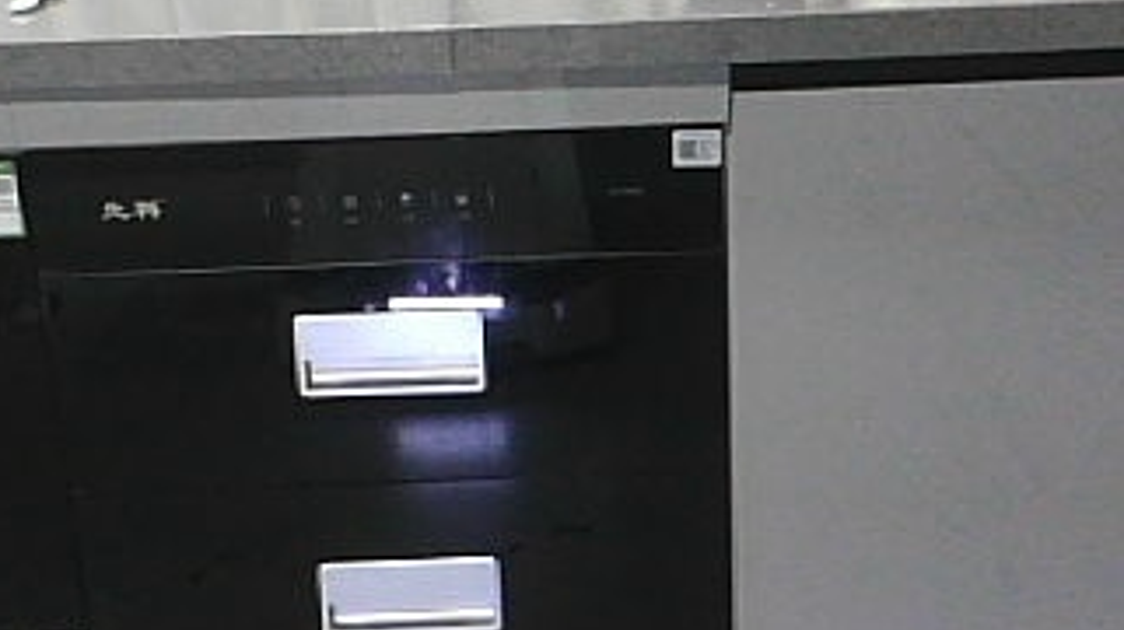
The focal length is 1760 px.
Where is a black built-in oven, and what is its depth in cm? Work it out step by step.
Position in the image: (397, 386)
Endpoints: (73, 473), (724, 444)
Apparent size = sqrt((724 - 73)**2 + (473 - 444)**2) = 652 px
Physical size ~ 57.8 cm
Depth = focal length * physical size / apparent size = 1760 * 57.8 / 652 = 156.0 cm
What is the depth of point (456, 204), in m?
1.48
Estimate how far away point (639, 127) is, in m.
1.46
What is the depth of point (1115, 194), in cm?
147.8
